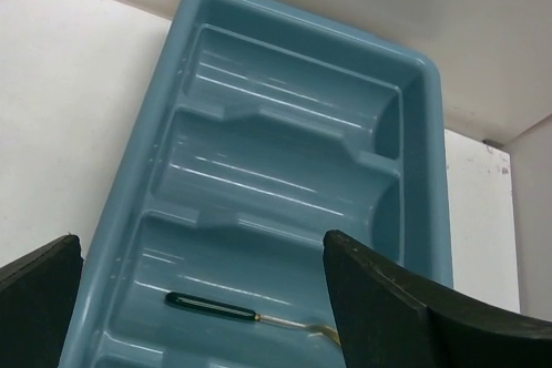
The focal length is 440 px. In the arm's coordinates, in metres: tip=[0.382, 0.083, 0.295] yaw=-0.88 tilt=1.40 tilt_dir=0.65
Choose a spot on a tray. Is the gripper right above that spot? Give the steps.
Tray: at (289, 126)
Spot straight below the gripper: (149, 349)
Error right in the image ~ 0.122 m
Error up in the image ~ 0.208 m
Image right, in the arm's axes = (cos(yaw), sin(yaw)) = (cos(-0.88), sin(-0.88)) = (0.637, -0.771)
Image up, in the arm's axes = (-sin(yaw), cos(yaw)) = (0.771, 0.637)
Move = error right * image right + error up * image up = 0.122 * (0.637, -0.771) + 0.208 * (0.771, 0.637) = (0.238, 0.038) m
Goal = tip + move = (0.382, 0.083) + (0.238, 0.038) = (0.620, 0.121) m
Length of the move = sqrt(0.238**2 + 0.038**2) = 0.241 m
Lined up (within 0.02 m)? 0.241 >= 0.02, so no
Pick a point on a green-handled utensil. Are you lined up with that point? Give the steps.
Green-handled utensil: at (186, 302)
Spot straight below the gripper: (149, 349)
Error right in the image ~ 0.033 m
Error up in the image ~ 0.048 m
Image right, in the arm's axes = (cos(yaw), sin(yaw)) = (cos(-0.88), sin(-0.88)) = (0.637, -0.771)
Image up, in the arm's axes = (-sin(yaw), cos(yaw)) = (0.771, 0.637)
Move = error right * image right + error up * image up = 0.033 * (0.637, -0.771) + 0.048 * (0.771, 0.637) = (0.058, 0.005) m
Goal = tip + move = (0.382, 0.083) + (0.058, 0.005) = (0.440, 0.088) m
Length of the move = sqrt(0.058**2 + 0.005**2) = 0.058 m
Lined up (within 0.02 m)? 0.058 >= 0.02, so no
